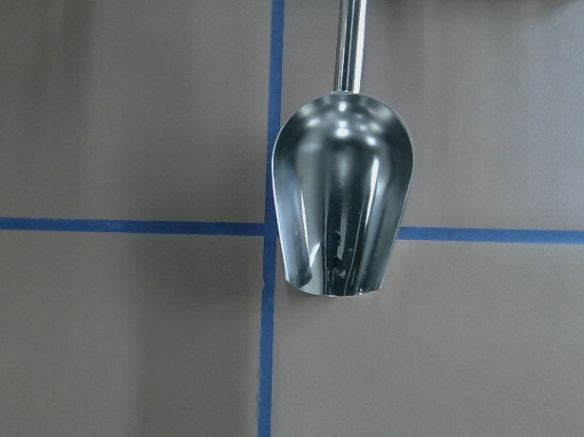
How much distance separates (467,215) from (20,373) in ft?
1.21

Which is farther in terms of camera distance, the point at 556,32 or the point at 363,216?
the point at 556,32

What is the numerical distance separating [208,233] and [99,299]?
100mm

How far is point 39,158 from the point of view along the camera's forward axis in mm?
351

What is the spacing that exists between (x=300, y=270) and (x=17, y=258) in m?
0.23

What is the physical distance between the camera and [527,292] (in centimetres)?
33.3

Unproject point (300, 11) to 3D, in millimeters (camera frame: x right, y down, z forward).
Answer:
(7, -164, 347)

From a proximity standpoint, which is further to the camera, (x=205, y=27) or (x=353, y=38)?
(x=205, y=27)

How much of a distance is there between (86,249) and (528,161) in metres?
0.35

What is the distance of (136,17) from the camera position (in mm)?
352

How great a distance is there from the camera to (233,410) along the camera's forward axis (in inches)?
13.31

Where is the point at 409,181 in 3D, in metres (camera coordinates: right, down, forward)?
(0.081, -0.025, 0.301)

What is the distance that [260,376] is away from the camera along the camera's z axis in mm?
338

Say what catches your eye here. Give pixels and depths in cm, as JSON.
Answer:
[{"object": "metal scoop", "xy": [342, 195], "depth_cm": 31.1}]

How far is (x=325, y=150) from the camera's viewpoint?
307mm

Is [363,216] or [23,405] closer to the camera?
[363,216]

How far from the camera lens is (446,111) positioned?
0.34m

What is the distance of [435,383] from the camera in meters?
0.33
